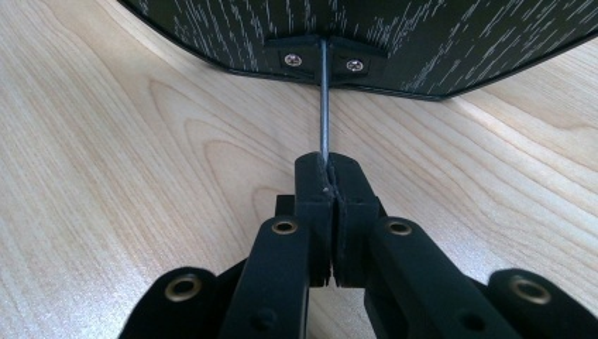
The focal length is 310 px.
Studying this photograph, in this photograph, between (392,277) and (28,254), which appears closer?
(392,277)

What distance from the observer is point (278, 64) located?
0.127m

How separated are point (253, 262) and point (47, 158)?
0.107 meters

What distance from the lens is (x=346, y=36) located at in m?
0.092

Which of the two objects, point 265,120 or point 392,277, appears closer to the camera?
point 392,277

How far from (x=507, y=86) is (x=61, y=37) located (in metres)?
0.221

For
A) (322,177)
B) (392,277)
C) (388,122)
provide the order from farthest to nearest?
(388,122) → (322,177) → (392,277)

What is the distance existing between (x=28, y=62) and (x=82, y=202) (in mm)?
86

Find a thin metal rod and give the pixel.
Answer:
(325, 106)

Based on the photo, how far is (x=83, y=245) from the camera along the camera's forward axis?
0.335ft

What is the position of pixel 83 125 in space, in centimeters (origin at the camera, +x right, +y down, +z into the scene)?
(-8.9, -1.9, 12.6)

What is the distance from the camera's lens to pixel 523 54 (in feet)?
0.341

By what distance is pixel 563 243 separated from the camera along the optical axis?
108mm

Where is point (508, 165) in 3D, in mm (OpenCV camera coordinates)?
(86, -2, 123)

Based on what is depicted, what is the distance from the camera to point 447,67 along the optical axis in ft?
0.377

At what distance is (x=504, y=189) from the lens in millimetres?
118

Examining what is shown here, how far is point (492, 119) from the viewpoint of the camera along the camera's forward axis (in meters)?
0.135
